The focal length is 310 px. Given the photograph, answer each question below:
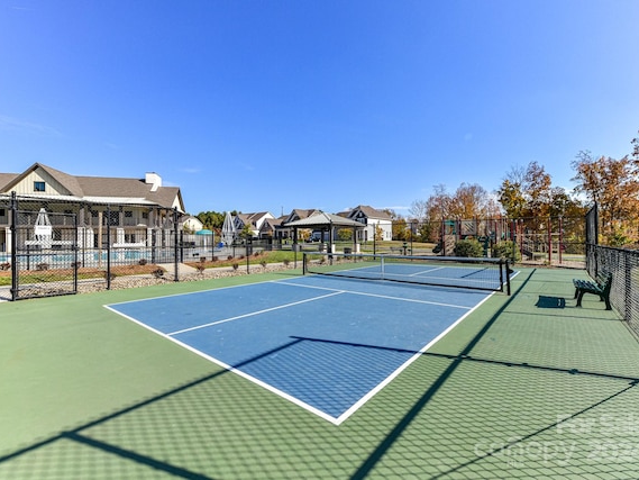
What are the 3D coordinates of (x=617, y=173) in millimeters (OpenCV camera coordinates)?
(22889, -5082, 24653)

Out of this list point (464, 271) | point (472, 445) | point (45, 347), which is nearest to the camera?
point (472, 445)

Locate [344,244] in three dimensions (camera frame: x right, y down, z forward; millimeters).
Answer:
(2798, 535, 35813)

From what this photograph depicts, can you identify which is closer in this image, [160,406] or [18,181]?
[160,406]

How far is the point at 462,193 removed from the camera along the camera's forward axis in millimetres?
45799

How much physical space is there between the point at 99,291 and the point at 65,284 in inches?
80.3

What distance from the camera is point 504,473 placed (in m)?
2.40

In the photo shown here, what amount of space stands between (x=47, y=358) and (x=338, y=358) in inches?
174

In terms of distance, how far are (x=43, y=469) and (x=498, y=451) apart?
365 centimetres

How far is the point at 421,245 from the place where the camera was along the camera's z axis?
3907 cm

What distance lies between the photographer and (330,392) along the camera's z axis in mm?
3647

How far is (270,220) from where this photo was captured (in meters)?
76.6

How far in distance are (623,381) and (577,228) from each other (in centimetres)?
3168

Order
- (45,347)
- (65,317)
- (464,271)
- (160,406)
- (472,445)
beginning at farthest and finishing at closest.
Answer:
(464,271), (65,317), (45,347), (160,406), (472,445)

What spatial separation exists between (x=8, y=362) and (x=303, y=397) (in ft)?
14.7

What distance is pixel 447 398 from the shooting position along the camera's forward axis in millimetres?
3526

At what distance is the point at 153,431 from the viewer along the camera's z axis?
9.43ft

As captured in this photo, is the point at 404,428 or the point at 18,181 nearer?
the point at 404,428

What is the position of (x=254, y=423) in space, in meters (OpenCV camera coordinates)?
(-0.63, 1.77, 3.03)

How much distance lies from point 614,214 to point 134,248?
32945 mm

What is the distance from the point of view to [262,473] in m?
2.36

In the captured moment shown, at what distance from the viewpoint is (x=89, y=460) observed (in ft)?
8.18
